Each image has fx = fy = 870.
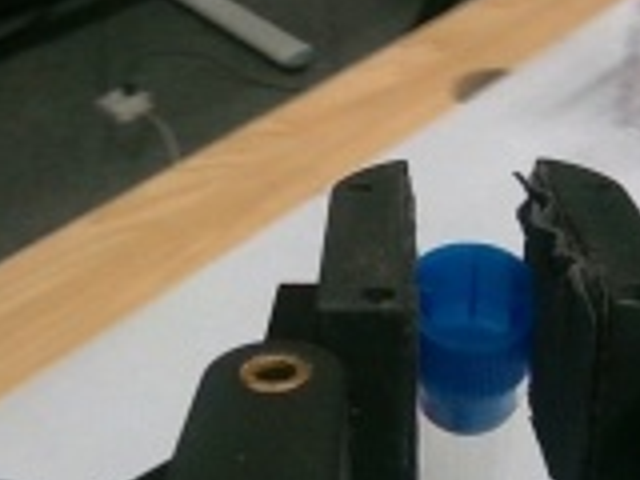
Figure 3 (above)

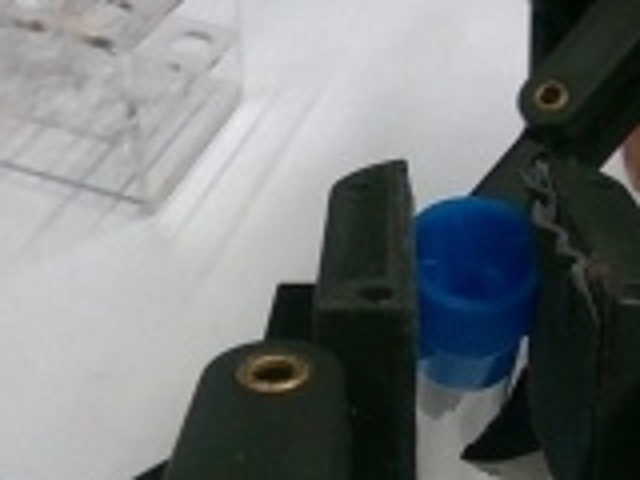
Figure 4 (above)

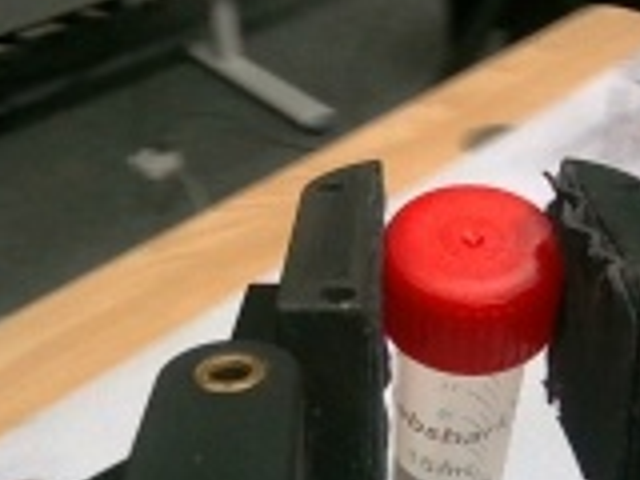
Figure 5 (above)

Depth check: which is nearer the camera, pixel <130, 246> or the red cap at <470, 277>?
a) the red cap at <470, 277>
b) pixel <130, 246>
a
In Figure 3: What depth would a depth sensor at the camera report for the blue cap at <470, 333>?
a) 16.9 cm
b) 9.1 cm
b
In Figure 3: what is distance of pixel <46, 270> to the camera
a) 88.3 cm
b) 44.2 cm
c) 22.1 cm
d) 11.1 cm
b
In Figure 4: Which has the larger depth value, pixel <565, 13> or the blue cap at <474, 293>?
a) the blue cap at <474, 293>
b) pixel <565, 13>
b
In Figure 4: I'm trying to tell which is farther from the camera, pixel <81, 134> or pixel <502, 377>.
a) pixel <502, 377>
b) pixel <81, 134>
b
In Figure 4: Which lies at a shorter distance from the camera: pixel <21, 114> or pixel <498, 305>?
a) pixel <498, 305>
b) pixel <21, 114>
a
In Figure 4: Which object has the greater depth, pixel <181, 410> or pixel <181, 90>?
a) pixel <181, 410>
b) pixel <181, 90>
b
